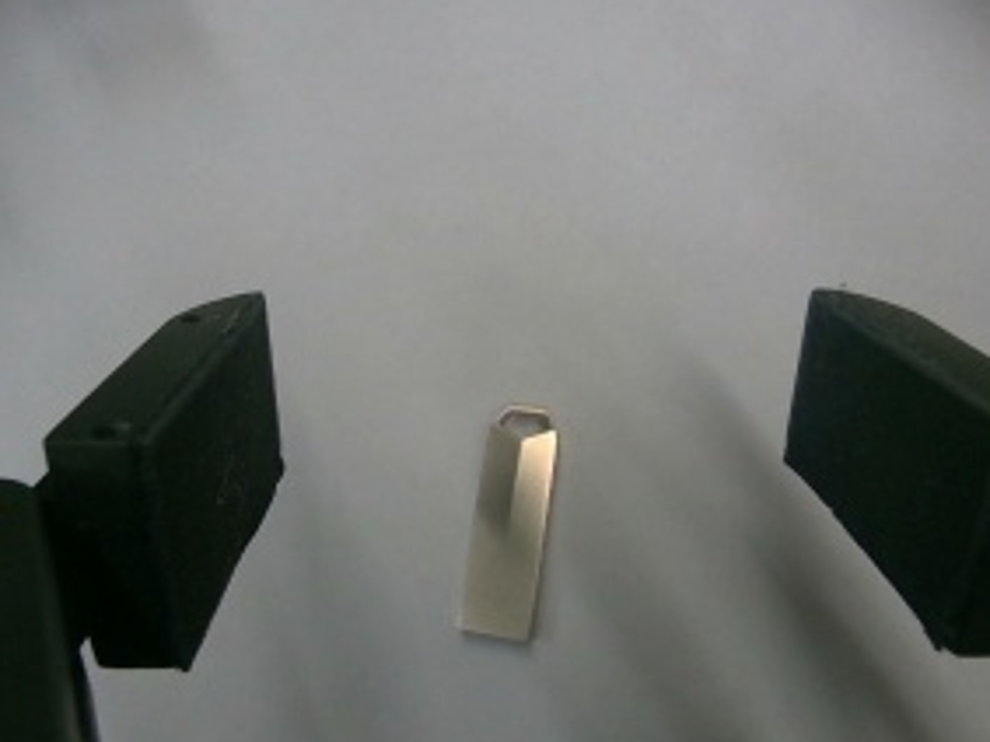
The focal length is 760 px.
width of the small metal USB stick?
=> About 1.2 cm.
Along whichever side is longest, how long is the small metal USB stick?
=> About 3.9 cm.
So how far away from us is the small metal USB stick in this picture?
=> About 12.8 cm.
